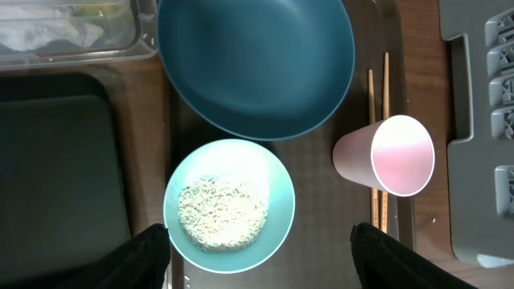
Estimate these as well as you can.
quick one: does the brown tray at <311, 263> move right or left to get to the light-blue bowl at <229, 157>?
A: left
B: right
A: left

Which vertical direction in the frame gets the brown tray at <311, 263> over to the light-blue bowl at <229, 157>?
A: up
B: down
A: up

